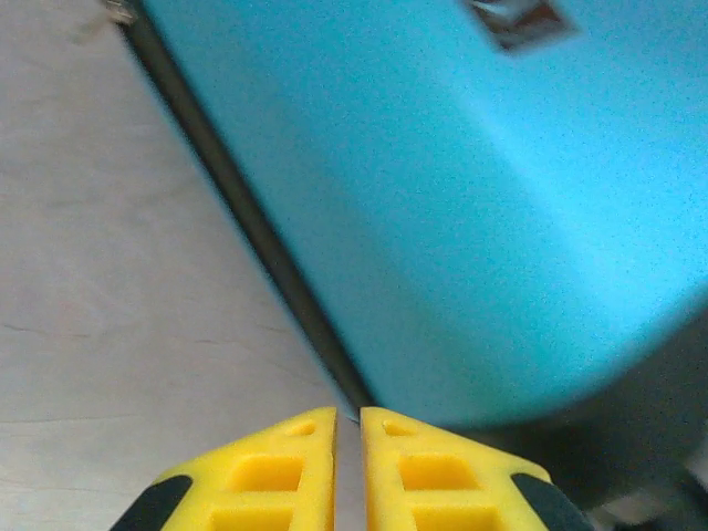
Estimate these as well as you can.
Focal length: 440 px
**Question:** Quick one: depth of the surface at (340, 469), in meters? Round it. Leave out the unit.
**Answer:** 0.28

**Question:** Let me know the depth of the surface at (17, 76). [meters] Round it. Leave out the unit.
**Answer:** 0.30

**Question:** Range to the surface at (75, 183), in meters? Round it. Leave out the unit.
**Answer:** 0.29

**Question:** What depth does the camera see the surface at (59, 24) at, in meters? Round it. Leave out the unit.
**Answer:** 0.32

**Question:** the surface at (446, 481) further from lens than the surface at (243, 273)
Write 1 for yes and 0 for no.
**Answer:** 0

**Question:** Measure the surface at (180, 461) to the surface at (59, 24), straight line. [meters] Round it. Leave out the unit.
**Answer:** 0.32

